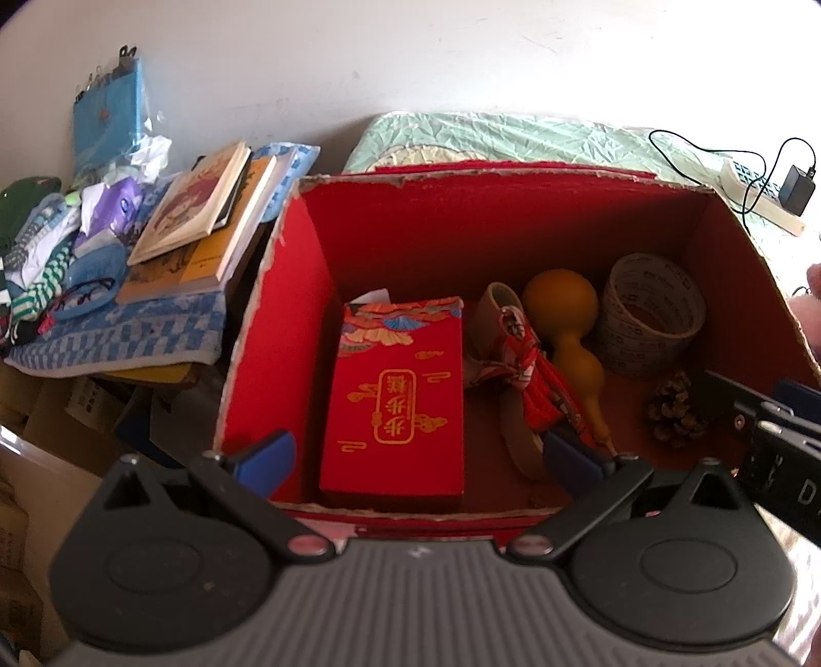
How wide does the red gift box measure in cm? -> 7.8 cm.
